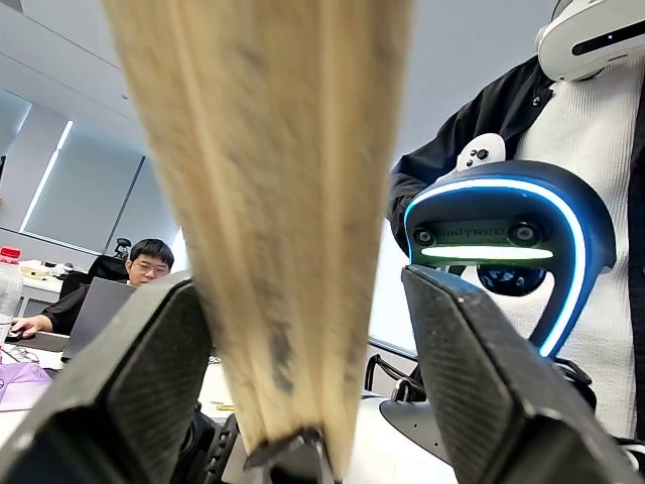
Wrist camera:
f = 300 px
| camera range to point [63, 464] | 0.063 m |
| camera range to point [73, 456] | 0.064 m |
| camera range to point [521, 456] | 0.067 m |
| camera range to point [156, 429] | 0.079 m |
